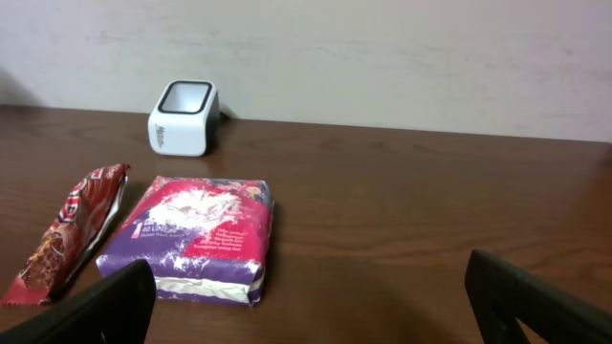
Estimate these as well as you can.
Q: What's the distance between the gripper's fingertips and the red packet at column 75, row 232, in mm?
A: Approximately 280 mm
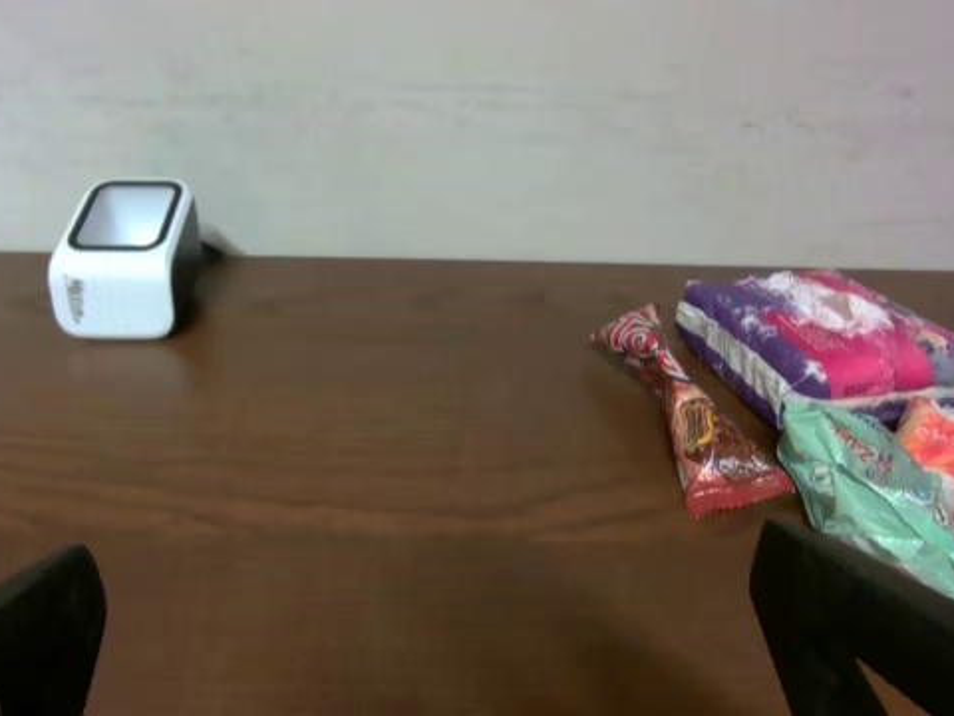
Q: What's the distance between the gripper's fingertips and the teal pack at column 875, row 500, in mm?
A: Approximately 295 mm
